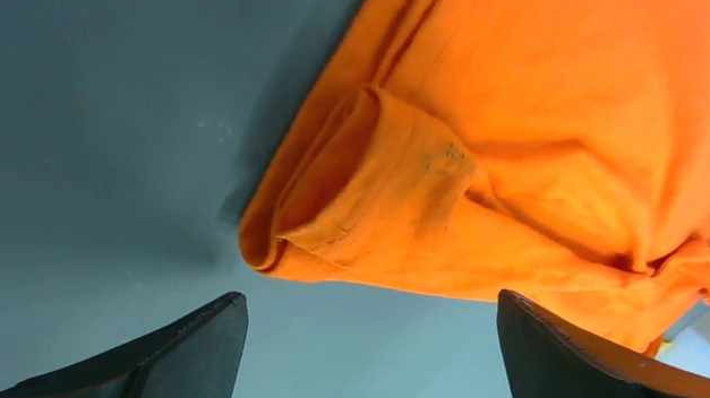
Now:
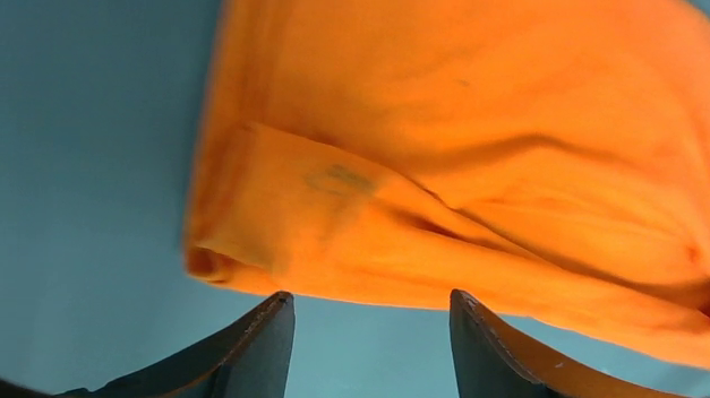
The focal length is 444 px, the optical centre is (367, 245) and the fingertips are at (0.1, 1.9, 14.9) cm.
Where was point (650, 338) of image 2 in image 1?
[590, 318]
